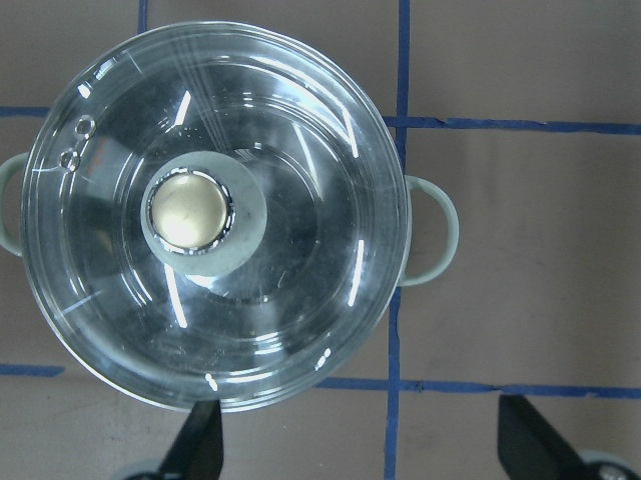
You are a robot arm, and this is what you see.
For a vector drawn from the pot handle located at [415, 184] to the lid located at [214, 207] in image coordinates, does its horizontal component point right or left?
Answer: left
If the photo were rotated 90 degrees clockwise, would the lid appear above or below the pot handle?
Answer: above
